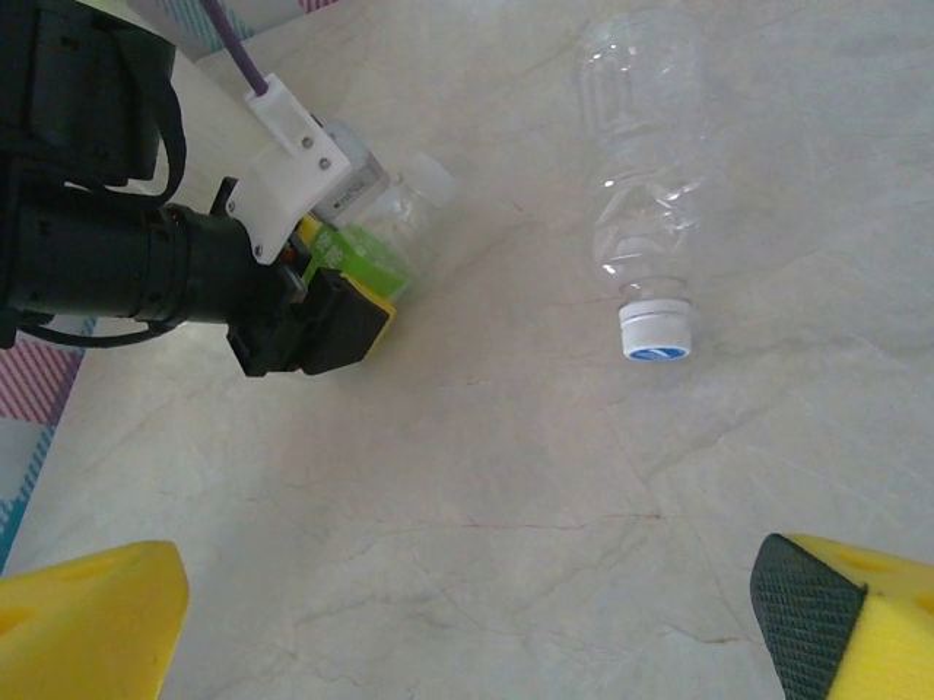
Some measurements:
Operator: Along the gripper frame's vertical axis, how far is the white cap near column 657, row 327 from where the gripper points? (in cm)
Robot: 2.9 cm down
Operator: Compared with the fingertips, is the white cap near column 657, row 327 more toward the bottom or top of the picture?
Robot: top
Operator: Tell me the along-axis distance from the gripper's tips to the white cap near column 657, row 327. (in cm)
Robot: 16.4 cm
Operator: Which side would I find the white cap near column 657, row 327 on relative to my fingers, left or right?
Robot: right
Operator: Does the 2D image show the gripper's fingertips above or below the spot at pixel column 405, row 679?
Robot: above
